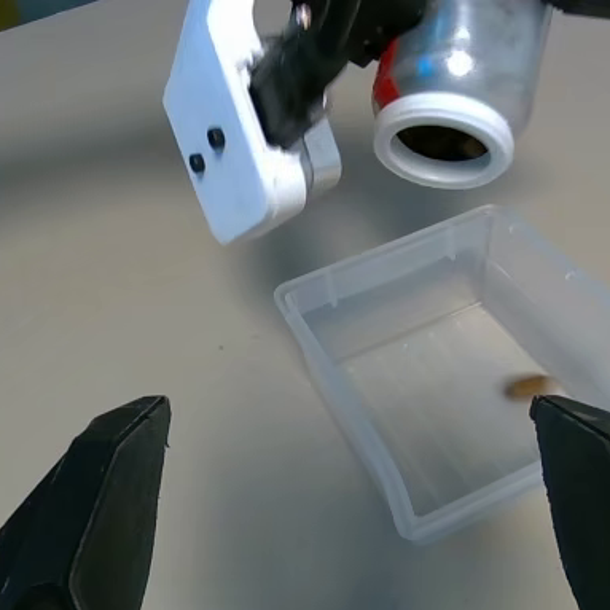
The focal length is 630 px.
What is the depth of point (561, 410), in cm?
11.4
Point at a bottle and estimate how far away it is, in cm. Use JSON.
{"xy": [462, 82], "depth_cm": 20.2}
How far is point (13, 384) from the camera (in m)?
0.30
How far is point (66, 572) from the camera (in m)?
0.08
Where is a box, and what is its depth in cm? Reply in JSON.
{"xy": [470, 375], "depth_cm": 26.4}
